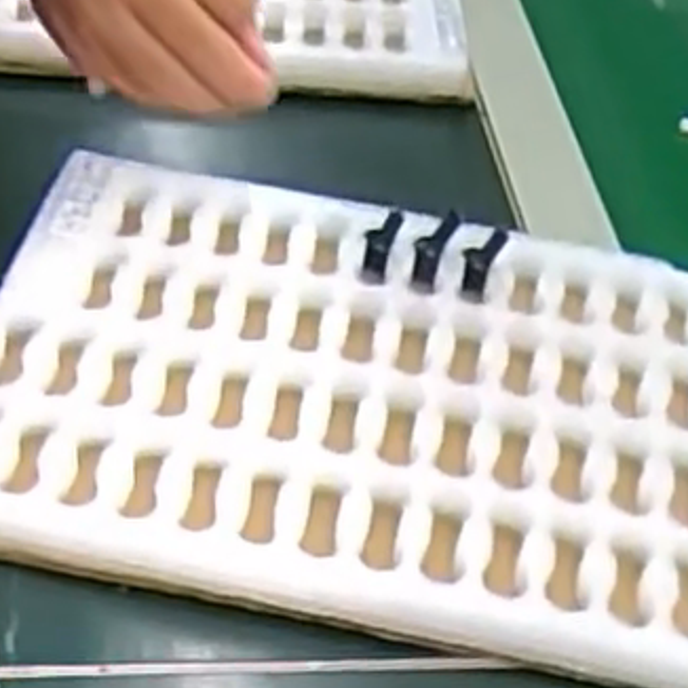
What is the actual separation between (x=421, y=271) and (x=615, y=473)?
0.390 ft

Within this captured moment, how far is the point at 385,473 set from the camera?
46.4cm

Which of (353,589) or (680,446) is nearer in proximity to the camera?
(353,589)

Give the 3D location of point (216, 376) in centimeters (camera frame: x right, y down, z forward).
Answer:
(-4.7, 1.2, 49.0)

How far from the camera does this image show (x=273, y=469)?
46.1cm

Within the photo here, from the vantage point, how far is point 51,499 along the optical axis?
438 millimetres

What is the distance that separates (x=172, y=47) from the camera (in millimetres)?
502

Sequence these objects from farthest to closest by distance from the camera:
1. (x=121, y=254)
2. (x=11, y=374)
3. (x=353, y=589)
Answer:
1. (x=121, y=254)
2. (x=11, y=374)
3. (x=353, y=589)

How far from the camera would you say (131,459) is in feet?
1.479

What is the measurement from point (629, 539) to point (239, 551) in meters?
0.132

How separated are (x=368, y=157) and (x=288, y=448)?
253mm

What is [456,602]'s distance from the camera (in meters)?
0.434

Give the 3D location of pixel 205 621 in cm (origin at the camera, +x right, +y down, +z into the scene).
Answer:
(-4.6, 9.1, 44.5)

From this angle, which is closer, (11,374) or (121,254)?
(11,374)

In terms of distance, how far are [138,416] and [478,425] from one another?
0.122m

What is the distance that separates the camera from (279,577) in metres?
0.435

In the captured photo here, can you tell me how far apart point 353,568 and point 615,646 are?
0.280 feet

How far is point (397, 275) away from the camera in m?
0.540

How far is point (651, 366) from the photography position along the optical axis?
523mm

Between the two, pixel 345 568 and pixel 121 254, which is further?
pixel 121 254

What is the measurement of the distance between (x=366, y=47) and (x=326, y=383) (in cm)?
23.0

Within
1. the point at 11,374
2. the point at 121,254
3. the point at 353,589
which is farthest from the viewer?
the point at 121,254

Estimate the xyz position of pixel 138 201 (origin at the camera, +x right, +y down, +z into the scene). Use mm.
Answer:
(-85, -59, 548)
